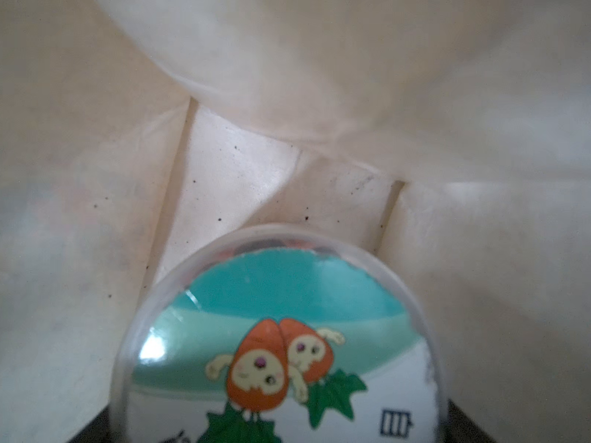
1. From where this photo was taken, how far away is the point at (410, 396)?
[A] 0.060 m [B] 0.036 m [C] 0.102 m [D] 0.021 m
A
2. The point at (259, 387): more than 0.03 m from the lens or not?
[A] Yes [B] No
A
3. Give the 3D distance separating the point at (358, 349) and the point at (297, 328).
0.015 m
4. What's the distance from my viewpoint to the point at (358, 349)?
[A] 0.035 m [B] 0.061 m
B
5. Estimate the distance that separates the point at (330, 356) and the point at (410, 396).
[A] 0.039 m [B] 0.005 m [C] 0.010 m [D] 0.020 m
D
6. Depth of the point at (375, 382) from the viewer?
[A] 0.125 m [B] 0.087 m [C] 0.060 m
C
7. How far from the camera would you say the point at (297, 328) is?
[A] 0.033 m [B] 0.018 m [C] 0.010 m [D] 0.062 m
D
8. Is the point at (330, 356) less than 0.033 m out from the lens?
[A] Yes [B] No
B
